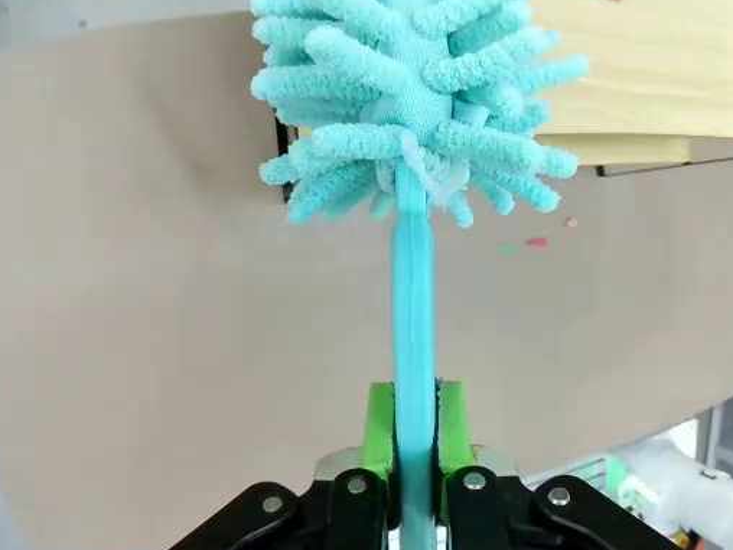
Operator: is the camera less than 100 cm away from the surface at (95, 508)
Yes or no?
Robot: yes
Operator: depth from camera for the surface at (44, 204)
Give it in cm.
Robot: 48.5
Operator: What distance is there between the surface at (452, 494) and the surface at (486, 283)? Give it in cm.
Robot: 52.1
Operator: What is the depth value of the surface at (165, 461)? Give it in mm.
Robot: 535
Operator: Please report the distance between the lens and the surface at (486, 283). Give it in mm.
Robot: 602
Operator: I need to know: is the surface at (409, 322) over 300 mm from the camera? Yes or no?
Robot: no
